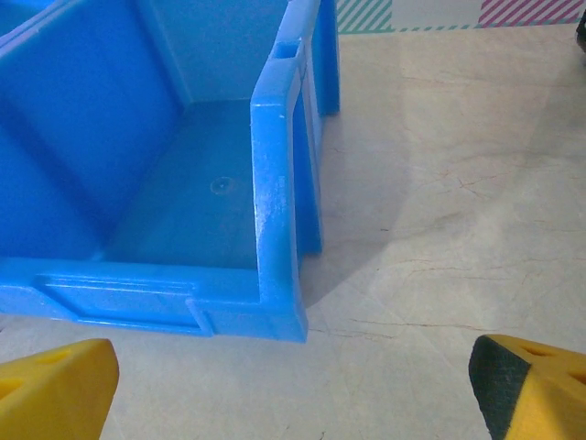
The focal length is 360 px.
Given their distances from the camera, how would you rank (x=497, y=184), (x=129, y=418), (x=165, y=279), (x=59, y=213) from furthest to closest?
(x=497, y=184) → (x=59, y=213) → (x=129, y=418) → (x=165, y=279)

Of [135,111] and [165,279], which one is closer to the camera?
[165,279]

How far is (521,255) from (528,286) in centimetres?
1.8

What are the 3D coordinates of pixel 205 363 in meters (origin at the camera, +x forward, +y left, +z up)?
(0.172, 0.040, -0.068)

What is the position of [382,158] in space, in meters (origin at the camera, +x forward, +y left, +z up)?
(0.248, -0.064, 0.043)

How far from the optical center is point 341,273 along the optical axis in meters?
0.19

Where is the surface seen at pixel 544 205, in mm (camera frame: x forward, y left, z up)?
(200, -144, 9)

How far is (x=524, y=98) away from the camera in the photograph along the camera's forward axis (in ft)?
0.88

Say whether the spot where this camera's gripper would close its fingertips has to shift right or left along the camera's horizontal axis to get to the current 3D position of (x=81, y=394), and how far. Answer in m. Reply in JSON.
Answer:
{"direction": "left", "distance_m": 0.047}

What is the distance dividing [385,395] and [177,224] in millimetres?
158

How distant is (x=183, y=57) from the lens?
29.6cm

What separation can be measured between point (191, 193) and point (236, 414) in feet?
0.48

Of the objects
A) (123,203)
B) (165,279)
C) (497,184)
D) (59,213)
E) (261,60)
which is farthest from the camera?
(261,60)

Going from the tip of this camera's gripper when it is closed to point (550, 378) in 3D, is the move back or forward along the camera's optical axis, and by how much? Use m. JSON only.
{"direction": "back", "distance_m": 0.025}

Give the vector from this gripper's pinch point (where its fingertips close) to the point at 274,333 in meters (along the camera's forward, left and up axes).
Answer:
(0.052, 0.007, -0.010)

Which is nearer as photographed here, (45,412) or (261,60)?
(45,412)

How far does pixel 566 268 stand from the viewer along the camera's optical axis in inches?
6.86

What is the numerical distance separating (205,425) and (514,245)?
0.573ft

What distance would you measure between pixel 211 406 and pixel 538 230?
0.19m

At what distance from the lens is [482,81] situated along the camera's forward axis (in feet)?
0.95

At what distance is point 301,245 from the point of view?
0.20 meters

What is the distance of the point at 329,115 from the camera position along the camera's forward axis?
0.29 m

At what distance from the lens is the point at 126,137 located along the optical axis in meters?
0.25

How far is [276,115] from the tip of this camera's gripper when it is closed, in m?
0.07

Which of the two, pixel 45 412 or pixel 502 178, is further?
pixel 502 178

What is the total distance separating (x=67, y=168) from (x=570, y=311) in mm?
264

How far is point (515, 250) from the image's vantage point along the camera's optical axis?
0.607 ft
